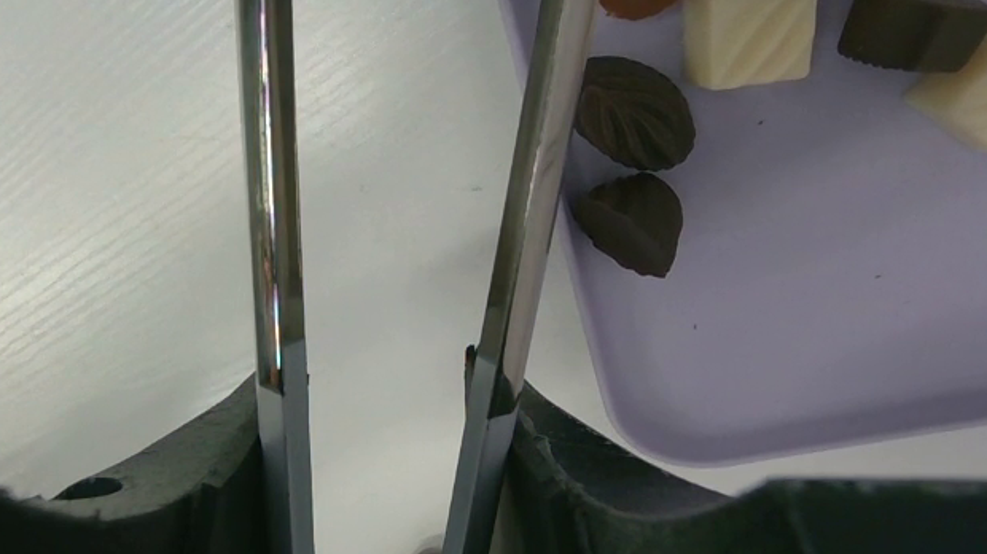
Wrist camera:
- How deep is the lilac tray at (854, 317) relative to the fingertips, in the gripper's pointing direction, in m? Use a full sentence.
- Projected onto the approach axis, the distance from the fingertips to the lilac tray at (854, 317) comes to 0.041 m.
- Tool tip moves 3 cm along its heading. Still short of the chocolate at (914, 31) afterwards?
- Yes
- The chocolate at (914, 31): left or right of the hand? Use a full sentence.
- The lateral correction needed for the chocolate at (914, 31) is to the right.
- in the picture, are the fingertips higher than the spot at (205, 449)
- Yes.
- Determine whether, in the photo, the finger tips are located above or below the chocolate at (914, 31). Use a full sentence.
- The finger tips appear below the chocolate at (914, 31) in the photo.
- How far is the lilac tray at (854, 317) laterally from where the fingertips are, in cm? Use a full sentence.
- The off-center distance of the lilac tray at (854, 317) from the gripper centerline is 14.2 cm to the right.
